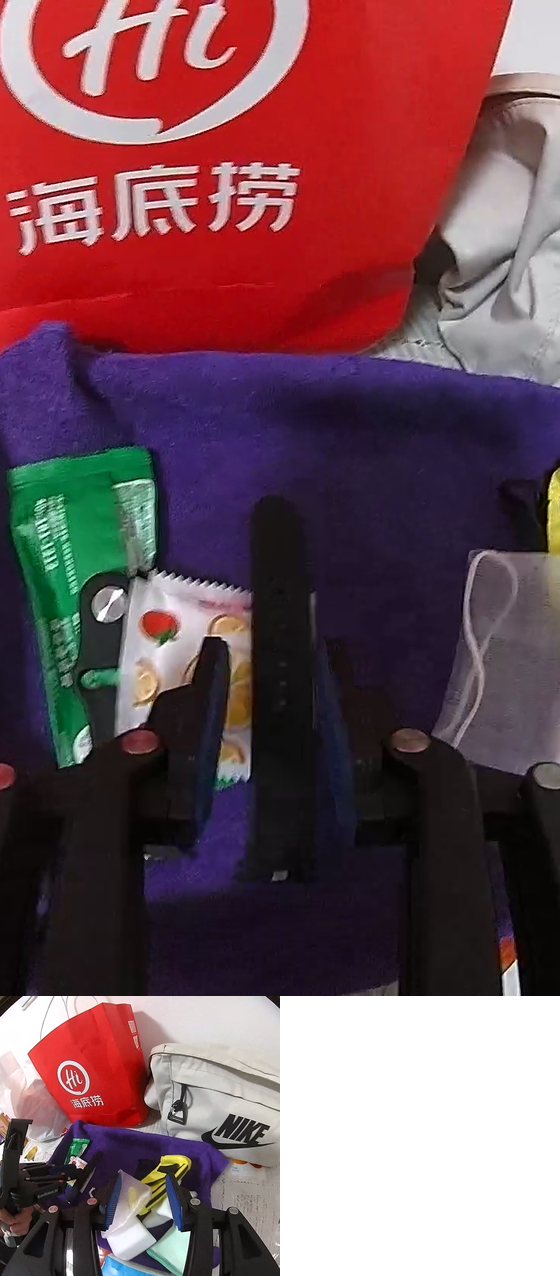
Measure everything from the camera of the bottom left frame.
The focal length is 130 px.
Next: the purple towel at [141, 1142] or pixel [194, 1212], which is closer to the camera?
Pixel [194, 1212].
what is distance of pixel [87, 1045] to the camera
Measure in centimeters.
About 17.0 centimeters.
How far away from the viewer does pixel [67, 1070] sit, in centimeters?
About 21.2 centimeters.
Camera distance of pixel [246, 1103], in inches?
About 5.5 inches.
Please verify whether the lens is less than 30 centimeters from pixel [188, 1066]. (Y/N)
Y.
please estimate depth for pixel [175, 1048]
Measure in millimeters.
About 155 millimeters.
